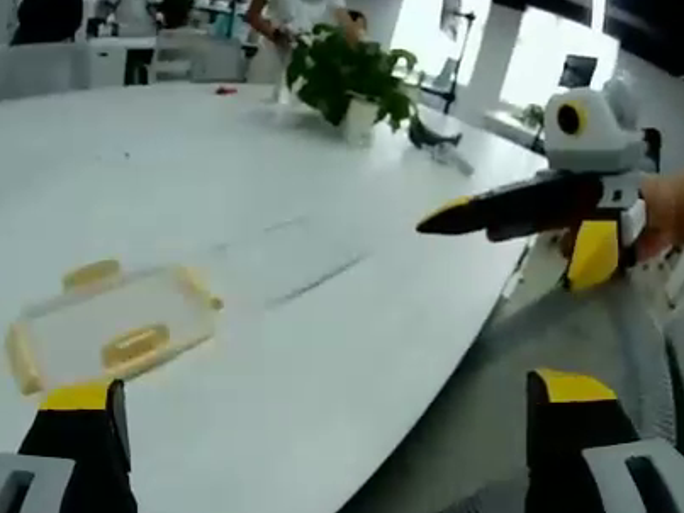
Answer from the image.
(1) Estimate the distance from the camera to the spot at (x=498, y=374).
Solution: Approx. 338 millimeters.
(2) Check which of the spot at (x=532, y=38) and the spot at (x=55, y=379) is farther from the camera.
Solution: The spot at (x=532, y=38).
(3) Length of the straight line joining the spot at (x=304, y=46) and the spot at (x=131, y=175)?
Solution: Approx. 577 millimeters.
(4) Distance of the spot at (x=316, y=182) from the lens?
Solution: Approx. 626 millimeters.
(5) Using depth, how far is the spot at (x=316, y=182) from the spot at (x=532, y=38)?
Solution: Approx. 5510 millimeters.
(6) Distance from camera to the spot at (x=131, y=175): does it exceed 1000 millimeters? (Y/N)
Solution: N.
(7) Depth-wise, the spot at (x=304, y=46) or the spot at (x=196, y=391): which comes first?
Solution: The spot at (x=196, y=391).
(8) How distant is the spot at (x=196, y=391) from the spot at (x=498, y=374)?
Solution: Approx. 287 millimeters.
